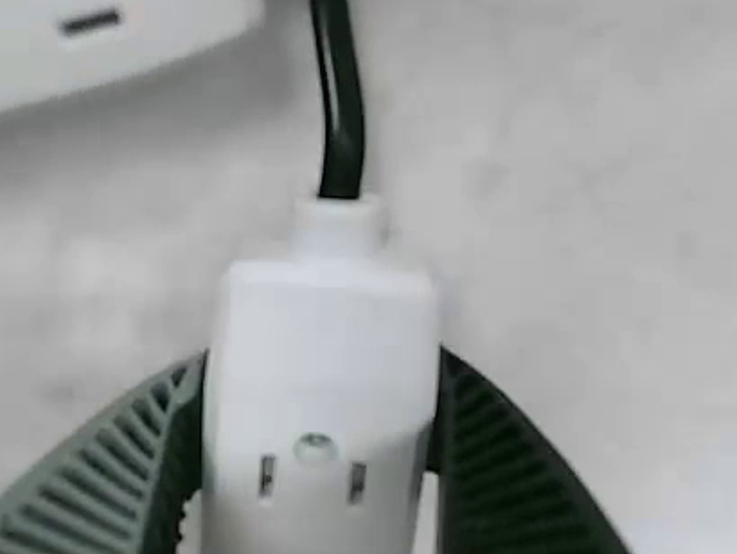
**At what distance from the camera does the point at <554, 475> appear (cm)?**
10.0 centimetres.

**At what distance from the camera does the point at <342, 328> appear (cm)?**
10.5 centimetres.

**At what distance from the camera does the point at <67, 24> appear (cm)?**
8.7 centimetres.

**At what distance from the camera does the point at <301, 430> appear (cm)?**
10.7 centimetres.

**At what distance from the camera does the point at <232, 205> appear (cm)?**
12.2 centimetres.

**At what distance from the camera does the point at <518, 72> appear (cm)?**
11.6 centimetres.

